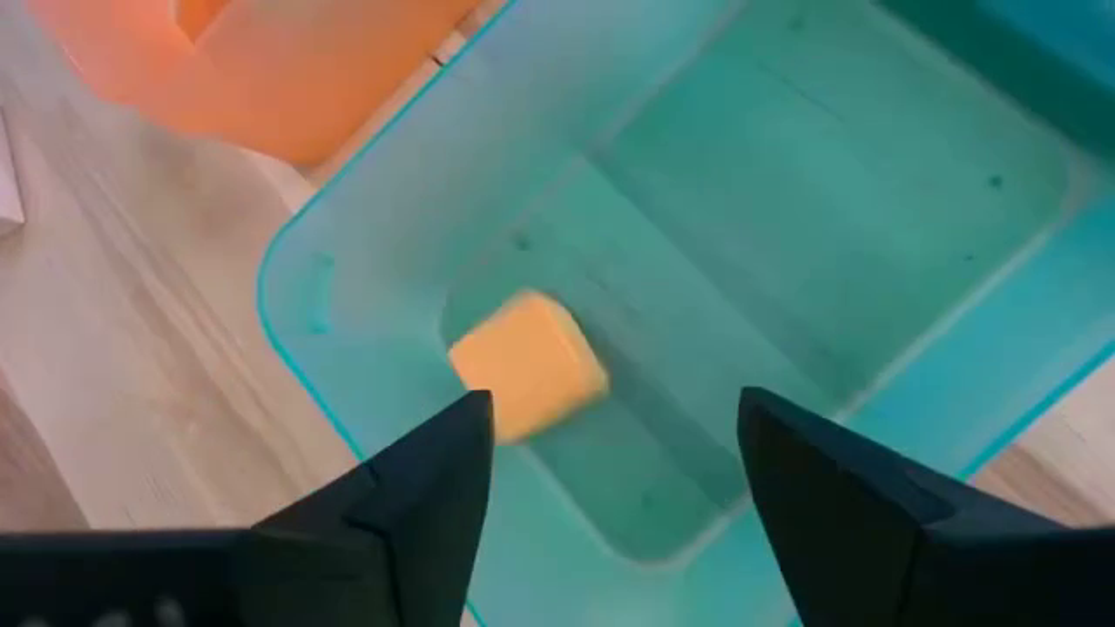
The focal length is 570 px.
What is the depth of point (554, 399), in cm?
15.1
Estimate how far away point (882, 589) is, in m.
0.065
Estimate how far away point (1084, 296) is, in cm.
14.8
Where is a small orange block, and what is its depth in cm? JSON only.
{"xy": [525, 357], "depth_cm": 14.9}
